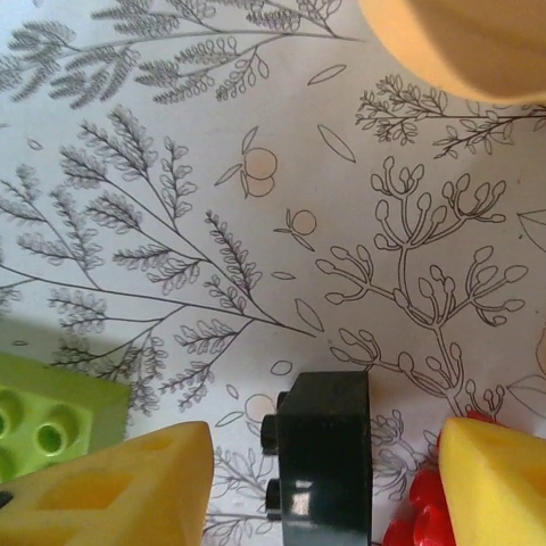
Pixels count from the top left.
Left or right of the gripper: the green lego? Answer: Looks like left.
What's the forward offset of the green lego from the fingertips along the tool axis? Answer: Approximately 0.8 inches.
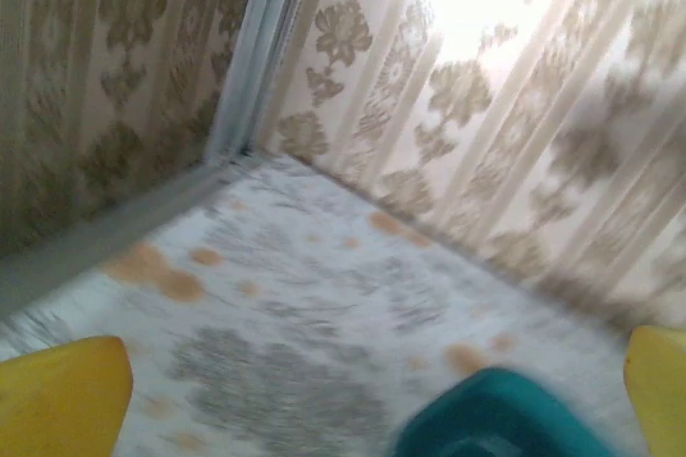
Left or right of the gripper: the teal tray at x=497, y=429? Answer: Looks like right.
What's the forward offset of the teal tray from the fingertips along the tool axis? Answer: Approximately 6.5 inches.
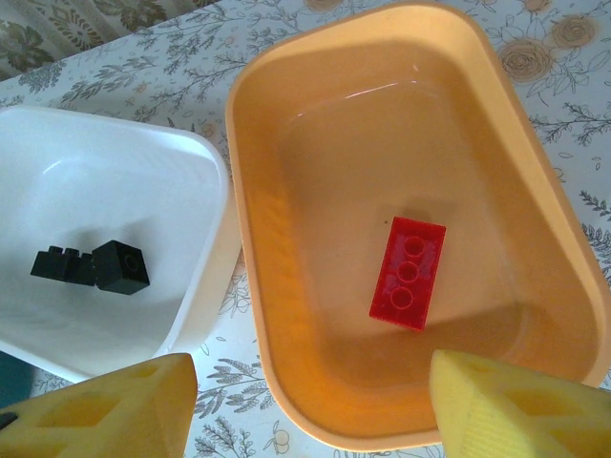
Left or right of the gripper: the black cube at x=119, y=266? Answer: Looks like left.
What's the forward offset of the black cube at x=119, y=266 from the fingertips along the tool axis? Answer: Approximately 6.2 inches.
